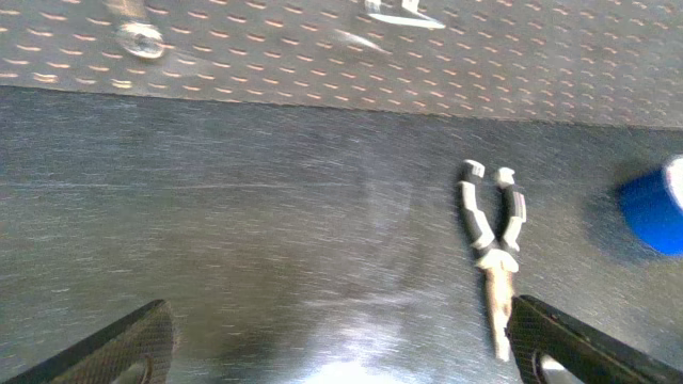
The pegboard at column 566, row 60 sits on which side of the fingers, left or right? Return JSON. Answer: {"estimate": "right"}
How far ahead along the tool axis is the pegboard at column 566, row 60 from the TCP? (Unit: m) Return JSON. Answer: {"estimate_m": 0.277}
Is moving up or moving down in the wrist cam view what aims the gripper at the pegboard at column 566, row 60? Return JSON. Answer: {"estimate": "up"}
